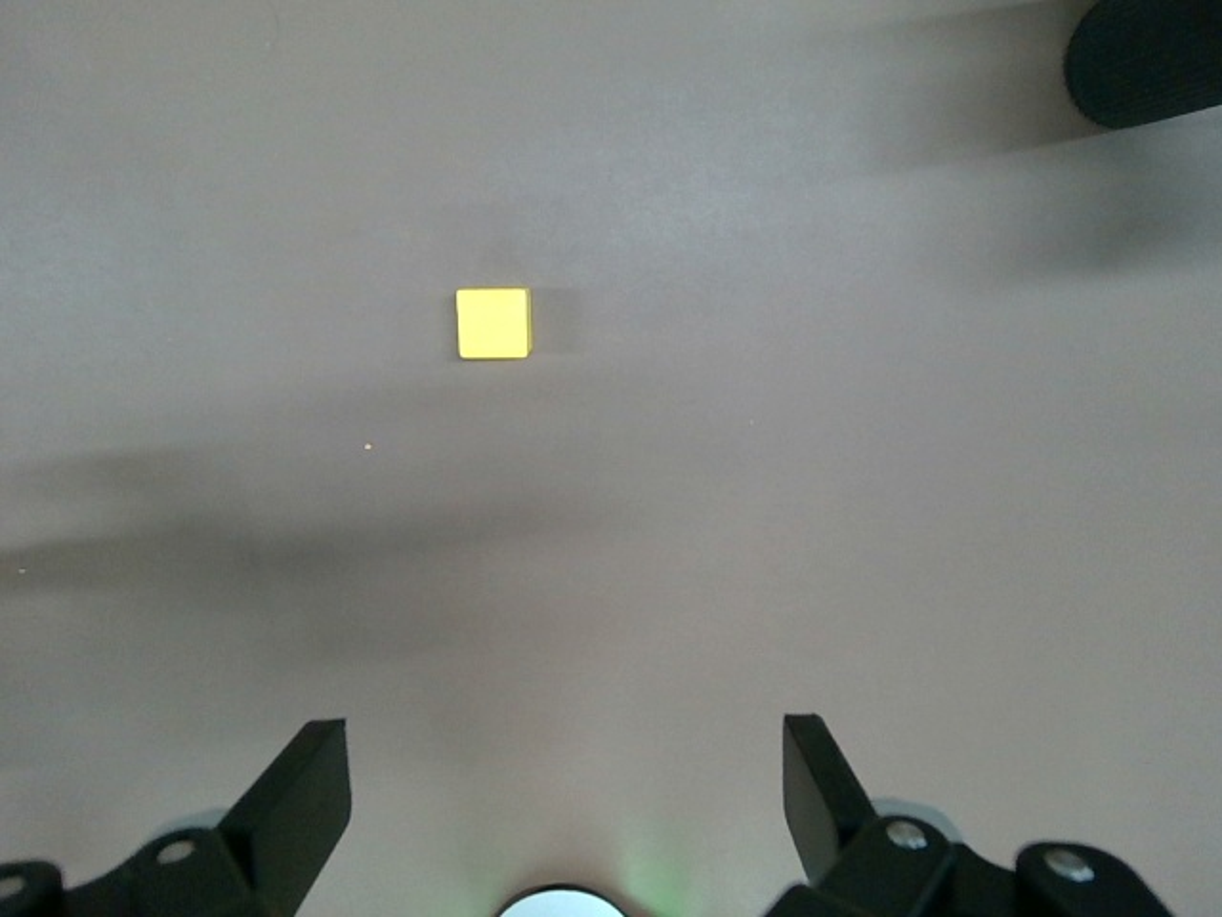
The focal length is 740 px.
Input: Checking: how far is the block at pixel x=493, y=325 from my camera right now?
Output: 52.6 cm
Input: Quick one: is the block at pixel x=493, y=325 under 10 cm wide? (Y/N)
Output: Y
